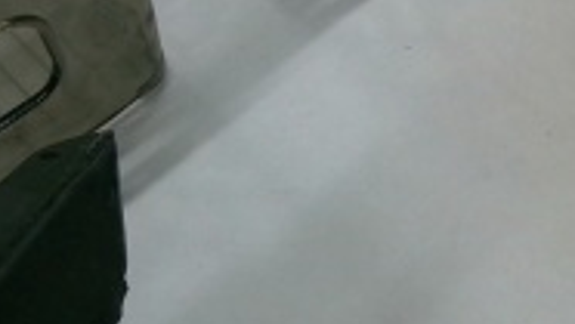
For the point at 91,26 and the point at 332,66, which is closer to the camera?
the point at 91,26

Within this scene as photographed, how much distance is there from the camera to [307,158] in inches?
8.01

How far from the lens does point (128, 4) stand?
17.7 centimetres

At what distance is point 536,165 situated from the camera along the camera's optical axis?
203 millimetres

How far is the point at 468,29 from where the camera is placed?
0.227m

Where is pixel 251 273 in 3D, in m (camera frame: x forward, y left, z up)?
(0.187, 0.010, -0.030)

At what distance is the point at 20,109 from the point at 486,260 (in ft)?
0.433

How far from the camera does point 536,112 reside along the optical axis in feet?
0.693

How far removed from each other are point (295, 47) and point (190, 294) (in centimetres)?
8.8

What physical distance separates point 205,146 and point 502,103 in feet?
0.313

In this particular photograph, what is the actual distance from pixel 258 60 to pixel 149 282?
0.261 ft

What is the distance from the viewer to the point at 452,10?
23.1cm

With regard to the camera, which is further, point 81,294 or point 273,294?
point 273,294

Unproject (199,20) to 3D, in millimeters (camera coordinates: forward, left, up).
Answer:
(228, 30, 49)

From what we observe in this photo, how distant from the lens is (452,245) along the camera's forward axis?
191mm

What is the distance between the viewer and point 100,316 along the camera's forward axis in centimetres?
9.2

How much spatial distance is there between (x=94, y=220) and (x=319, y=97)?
0.133 m

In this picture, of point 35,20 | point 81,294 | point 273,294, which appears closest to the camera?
point 81,294

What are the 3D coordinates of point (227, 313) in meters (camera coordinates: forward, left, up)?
(0.182, 0.016, -0.040)

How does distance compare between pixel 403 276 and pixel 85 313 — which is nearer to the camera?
pixel 85 313

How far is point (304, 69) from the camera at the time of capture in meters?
0.219

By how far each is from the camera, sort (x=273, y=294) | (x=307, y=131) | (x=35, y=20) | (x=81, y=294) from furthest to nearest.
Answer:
(x=307, y=131) > (x=273, y=294) > (x=35, y=20) > (x=81, y=294)

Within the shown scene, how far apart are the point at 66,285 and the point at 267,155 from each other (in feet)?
0.414
